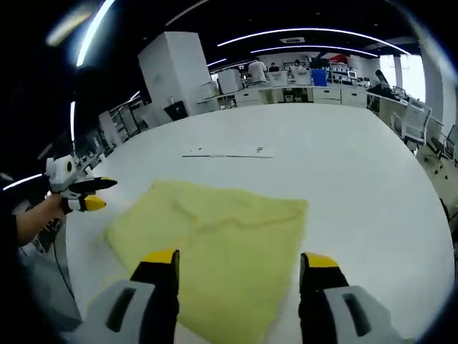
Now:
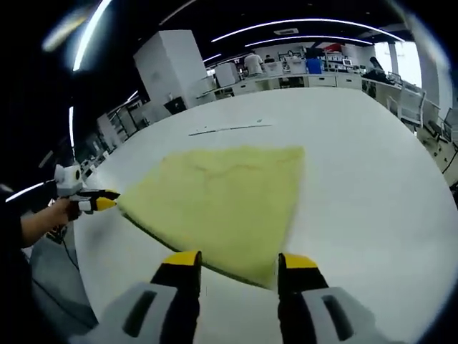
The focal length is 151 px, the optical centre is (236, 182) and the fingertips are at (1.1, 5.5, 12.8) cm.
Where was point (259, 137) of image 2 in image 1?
[257, 175]
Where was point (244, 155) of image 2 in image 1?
[239, 204]
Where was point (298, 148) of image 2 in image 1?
[300, 201]
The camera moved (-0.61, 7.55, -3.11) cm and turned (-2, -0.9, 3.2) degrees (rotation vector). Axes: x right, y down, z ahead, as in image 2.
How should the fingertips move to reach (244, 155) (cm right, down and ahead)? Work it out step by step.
Match in image 1: (239, 204)
Lens distortion: small
Without the rotation = (239, 204) rotated by (2, 0.9, -3.2) degrees = (242, 198)
Shift in y = 198 - 155 = 43 px
Pixels from centre = 198 - 182 = 16 px
Depth = (focal length * move down - pixels from centre * move ahead) / shift = (151 * 7.55 - 16 * (-3.11)) / 43 = (1140.05 - (-49.76)) / 43 = 1189.81 / 43 = 27.7 cm
Right of the camera = (x - centre x) * depth / focal length = (244 - 236) * 27.7 / 151 = 1.5 cm
Down from the camera = (y - centre y) * depth / focal length = (155 - 182) * 27.7 / 151 = -5.0 cm
From the fingertips = (right, down, depth) - fingertips = (1.5, -5.0, 27.7) - (1.1, 5.5, 12.8) = (0.4, -10.5, 14.9) cm
Between the fingers? no
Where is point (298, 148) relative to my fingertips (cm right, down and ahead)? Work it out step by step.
Match in image 1: (300, 201)
Lens distortion: too large to triangulate
Estimated depth ≈ 25.0 cm
Right of the camera ≈ 11.0 cm
Down from the camera ≈ -6.1 cm
From the fingertips = (right, down, depth) - fingertips = (11.0, -6.1, 25.0) - (1.1, 5.5, 12.8) = (9.9, -11.6, 12.2) cm
Between the fingers? no
